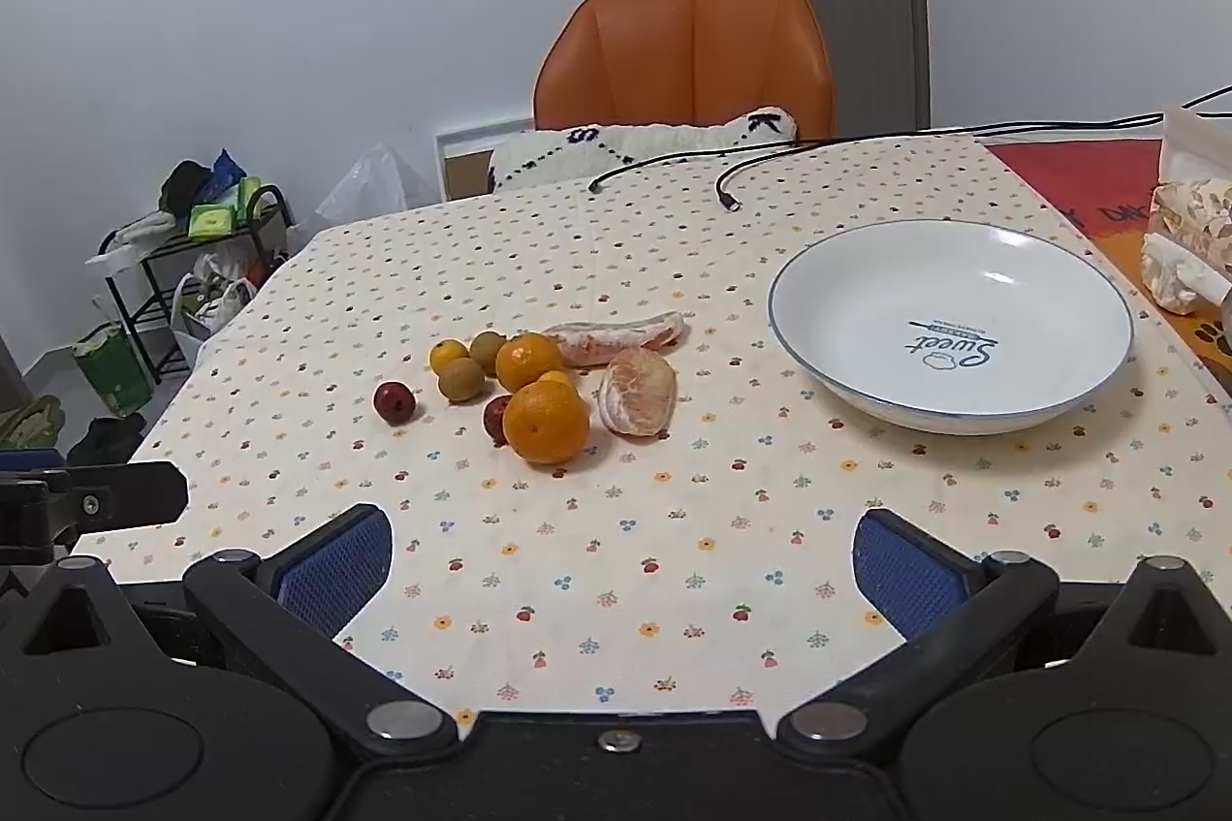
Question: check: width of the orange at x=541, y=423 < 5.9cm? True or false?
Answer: true

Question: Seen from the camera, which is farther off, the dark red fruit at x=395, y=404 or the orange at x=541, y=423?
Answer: the dark red fruit

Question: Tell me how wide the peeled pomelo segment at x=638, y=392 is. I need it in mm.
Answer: 41mm

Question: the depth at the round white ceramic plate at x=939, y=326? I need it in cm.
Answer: 39.9cm

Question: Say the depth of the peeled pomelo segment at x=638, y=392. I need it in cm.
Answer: 37.6cm

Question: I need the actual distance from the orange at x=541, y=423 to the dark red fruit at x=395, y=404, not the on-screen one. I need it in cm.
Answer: 11.2cm

